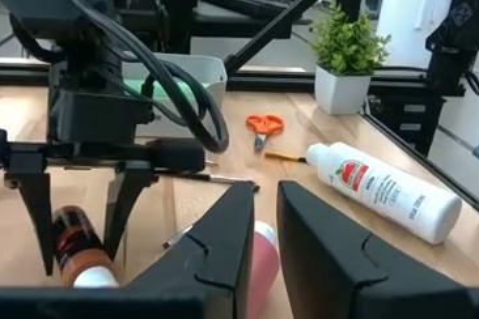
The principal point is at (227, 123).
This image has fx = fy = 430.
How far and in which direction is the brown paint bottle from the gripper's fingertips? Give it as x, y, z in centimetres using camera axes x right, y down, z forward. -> (-10.1, 7.2, 16.1)
